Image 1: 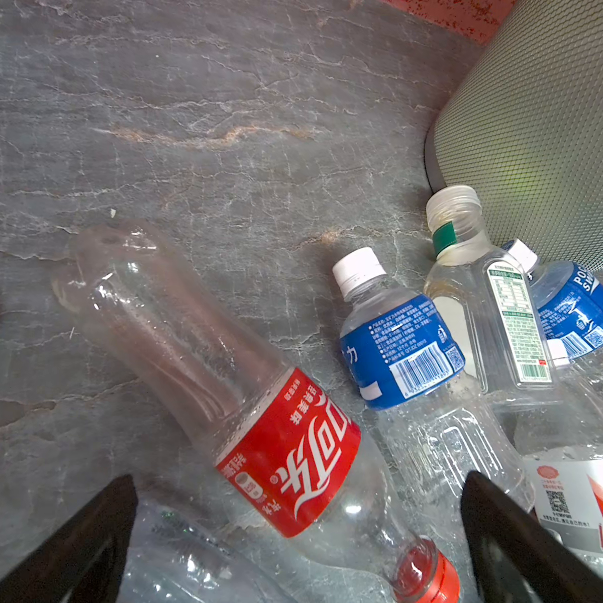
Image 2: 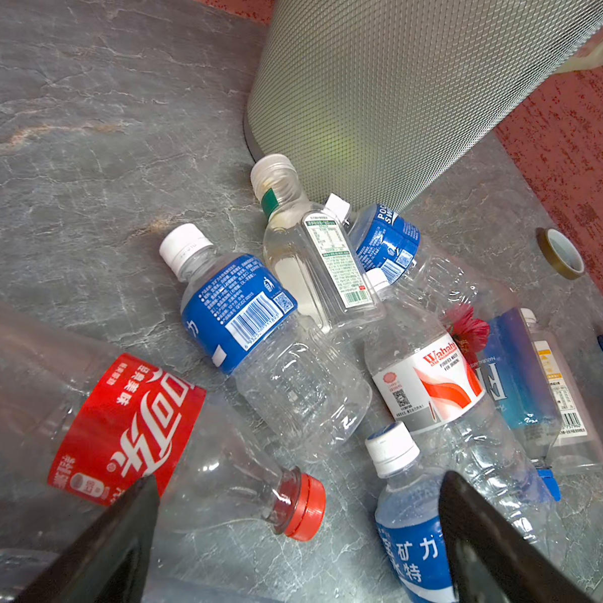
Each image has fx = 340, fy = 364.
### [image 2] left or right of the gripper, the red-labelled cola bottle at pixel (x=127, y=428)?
left

